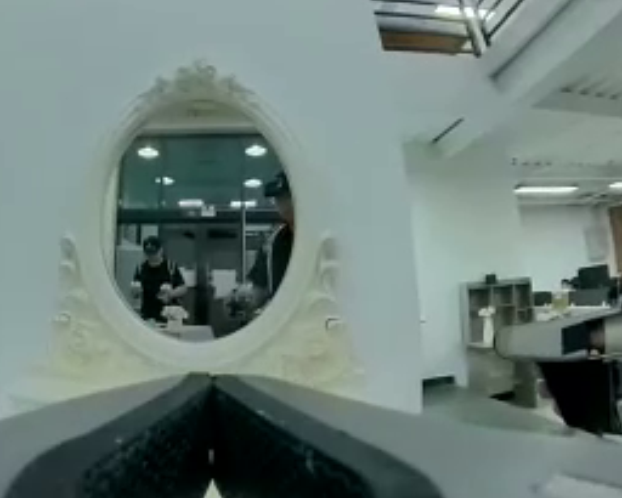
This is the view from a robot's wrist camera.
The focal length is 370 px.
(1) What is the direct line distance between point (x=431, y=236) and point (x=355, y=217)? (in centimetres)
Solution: approximately 372 cm
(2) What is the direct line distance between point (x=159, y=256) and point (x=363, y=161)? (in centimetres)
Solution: approximately 53 cm
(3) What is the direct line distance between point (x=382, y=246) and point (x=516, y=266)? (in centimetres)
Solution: approximately 434 cm
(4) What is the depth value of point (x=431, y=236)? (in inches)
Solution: approximately 171 in
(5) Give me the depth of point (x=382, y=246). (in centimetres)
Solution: approximately 86 cm
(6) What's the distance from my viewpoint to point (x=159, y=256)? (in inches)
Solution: approximately 31 in
